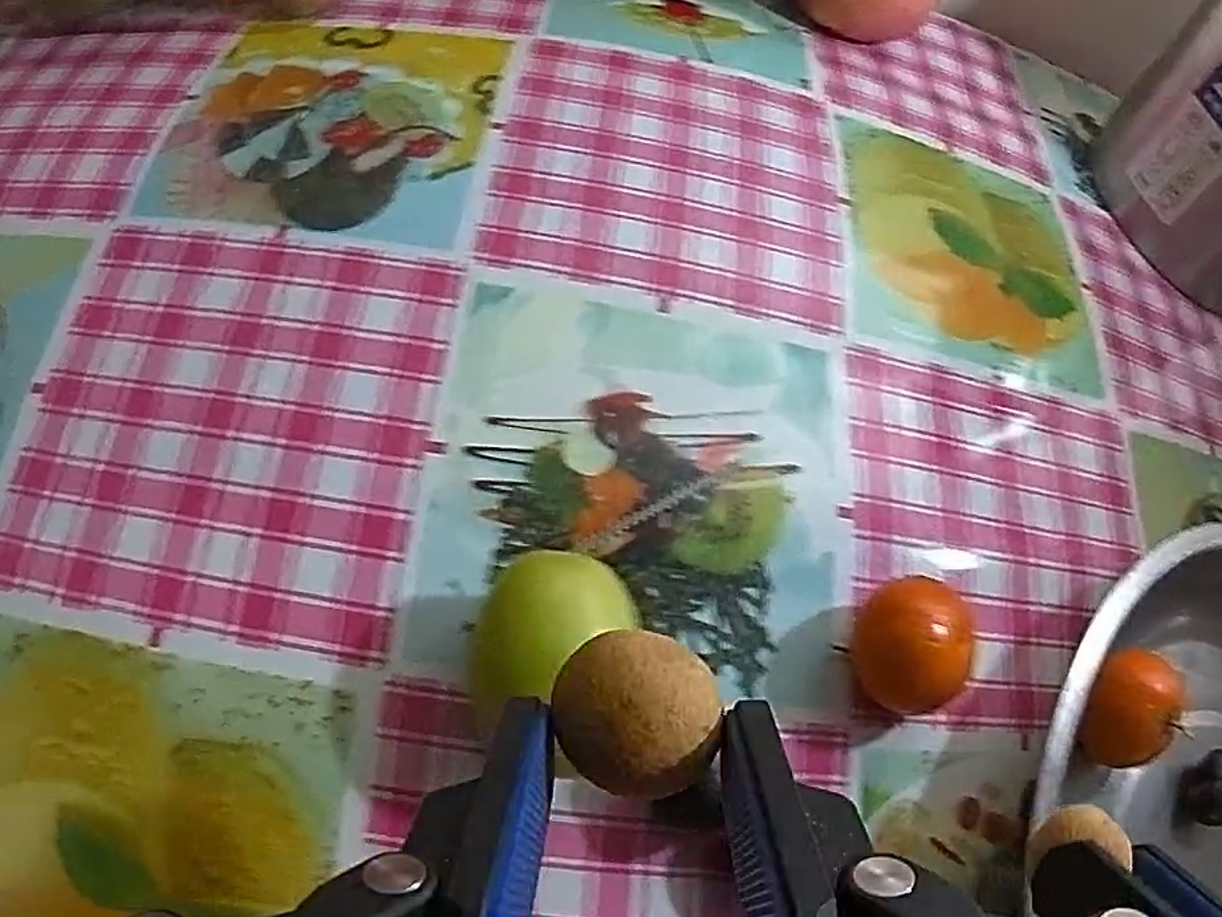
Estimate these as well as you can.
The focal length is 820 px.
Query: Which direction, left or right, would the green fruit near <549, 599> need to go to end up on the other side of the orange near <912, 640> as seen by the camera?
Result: Right
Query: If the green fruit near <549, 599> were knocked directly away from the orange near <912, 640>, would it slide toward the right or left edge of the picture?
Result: Left
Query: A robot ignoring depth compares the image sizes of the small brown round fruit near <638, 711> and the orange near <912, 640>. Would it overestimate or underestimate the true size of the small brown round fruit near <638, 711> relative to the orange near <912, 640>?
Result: Overestimate
